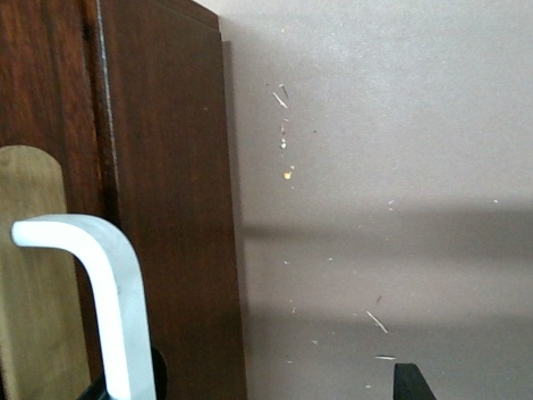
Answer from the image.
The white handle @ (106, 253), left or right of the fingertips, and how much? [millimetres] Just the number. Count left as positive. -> +41
